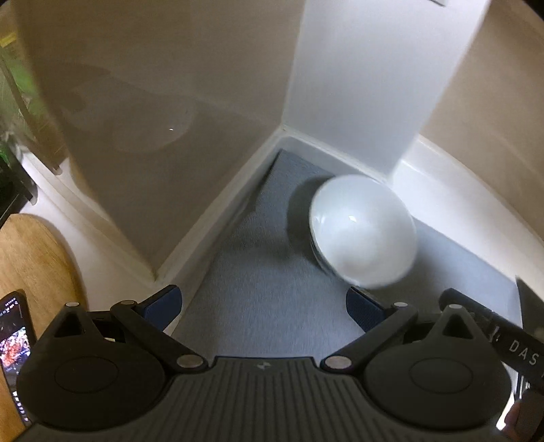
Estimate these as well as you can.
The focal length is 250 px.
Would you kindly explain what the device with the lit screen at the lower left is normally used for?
It looks like a phone, which is normally used for calls, messages and apps.
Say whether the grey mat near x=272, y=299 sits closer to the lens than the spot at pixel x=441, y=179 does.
Yes.
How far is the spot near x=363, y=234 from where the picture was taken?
10.1 in.
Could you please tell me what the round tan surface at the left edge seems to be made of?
It looks like wood.
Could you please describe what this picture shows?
A wrist or gripper camera looks down past black gripper parts at a white, rounded cup-like object lying on a dark grey surface with pale walls around it, with part of a wooden surface and a phone-like device at the left.
